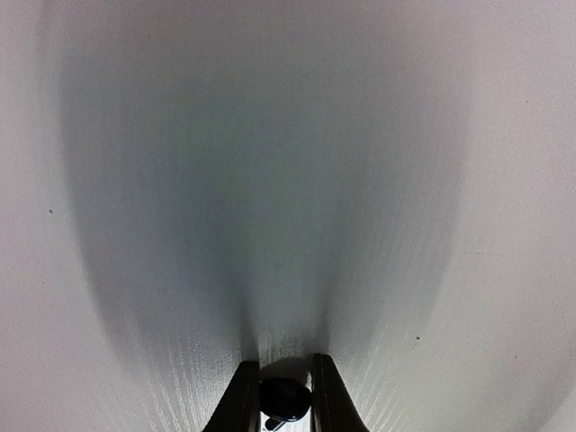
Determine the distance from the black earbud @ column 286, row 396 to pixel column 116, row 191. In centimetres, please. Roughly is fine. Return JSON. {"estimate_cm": 8}
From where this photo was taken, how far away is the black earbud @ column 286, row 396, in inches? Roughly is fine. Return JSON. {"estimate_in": 4}
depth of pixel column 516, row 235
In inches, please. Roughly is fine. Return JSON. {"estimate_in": 3}
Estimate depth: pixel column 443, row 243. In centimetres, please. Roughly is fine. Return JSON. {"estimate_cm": 8}
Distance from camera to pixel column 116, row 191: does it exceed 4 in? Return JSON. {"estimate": false}
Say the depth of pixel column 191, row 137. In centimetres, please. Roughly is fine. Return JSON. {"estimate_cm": 7}
